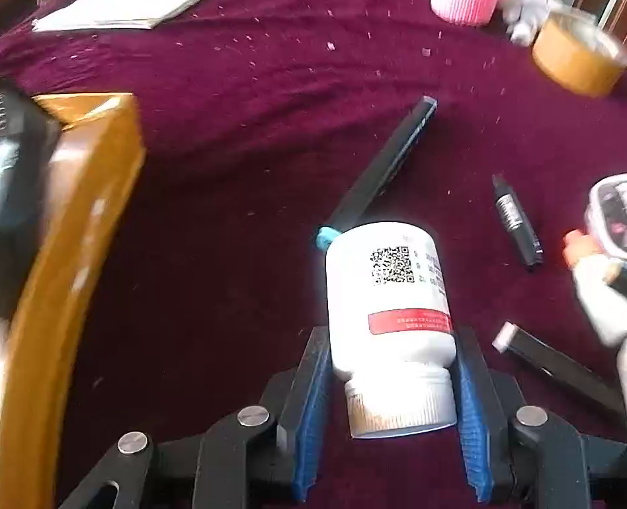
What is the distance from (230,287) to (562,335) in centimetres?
16.5

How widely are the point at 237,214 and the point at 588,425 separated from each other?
205mm

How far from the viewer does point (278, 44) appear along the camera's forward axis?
0.319 m

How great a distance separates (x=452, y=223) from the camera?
215 mm

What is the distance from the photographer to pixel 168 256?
192 mm

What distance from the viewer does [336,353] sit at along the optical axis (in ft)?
0.345

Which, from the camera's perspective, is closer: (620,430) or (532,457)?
(532,457)

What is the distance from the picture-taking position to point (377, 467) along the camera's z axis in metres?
0.142

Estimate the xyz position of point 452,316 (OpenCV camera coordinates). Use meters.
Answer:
(0.065, 0.030, 0.181)

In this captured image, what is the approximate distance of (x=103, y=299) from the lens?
17.6cm

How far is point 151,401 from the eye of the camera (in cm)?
15.2

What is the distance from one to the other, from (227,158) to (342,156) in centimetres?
6.9

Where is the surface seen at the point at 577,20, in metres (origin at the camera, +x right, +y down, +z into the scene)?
(0.296, -0.277, 0.340)

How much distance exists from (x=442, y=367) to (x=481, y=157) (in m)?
0.196

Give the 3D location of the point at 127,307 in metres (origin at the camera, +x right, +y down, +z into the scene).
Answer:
(-0.088, 0.025, 0.175)

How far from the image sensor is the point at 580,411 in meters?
0.151

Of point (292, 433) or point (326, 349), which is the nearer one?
point (292, 433)

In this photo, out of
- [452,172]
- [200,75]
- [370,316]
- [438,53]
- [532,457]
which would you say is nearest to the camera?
[532,457]

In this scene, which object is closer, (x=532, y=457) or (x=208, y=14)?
(x=532, y=457)

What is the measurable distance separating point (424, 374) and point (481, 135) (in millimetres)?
226

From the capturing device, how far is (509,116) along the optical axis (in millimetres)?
285

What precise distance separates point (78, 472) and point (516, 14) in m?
0.565

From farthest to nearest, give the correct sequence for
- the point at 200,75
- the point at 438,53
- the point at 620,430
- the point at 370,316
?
the point at 438,53 > the point at 200,75 > the point at 620,430 > the point at 370,316
